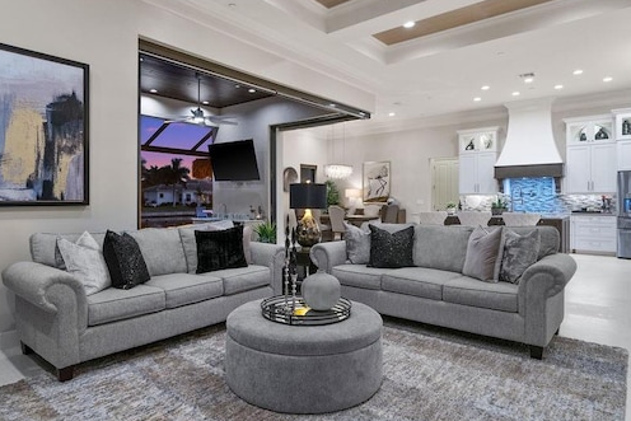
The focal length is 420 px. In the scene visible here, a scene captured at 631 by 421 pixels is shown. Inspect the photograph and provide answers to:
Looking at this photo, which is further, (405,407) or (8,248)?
(8,248)

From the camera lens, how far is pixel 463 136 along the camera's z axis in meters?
10.2

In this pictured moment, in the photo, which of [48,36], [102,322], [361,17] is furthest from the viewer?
[361,17]

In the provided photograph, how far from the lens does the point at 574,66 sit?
6.75 metres

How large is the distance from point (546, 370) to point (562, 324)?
50.7 inches

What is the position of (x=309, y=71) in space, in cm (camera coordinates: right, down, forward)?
(-9, -210, 624)

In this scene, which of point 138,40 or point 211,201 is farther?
point 211,201

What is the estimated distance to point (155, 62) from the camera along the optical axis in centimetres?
594

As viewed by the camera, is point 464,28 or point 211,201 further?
point 211,201

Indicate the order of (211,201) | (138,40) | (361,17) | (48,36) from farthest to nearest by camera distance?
(211,201) → (361,17) → (138,40) → (48,36)

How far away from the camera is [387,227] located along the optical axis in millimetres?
4604

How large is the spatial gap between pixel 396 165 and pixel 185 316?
29.7 feet

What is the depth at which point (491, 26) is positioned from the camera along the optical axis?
5.51 m

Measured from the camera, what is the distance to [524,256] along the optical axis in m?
3.53

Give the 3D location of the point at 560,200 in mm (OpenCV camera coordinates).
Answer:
(5218, -226, 9142)

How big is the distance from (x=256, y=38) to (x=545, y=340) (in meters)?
4.47

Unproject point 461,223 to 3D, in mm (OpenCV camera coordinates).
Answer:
(2422, 207, 7083)

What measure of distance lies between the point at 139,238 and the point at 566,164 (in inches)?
344

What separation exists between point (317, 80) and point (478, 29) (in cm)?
233

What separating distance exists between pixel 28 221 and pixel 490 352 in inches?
150

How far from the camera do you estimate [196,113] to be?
740 centimetres

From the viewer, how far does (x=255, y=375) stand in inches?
92.9

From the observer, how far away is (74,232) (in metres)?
3.61
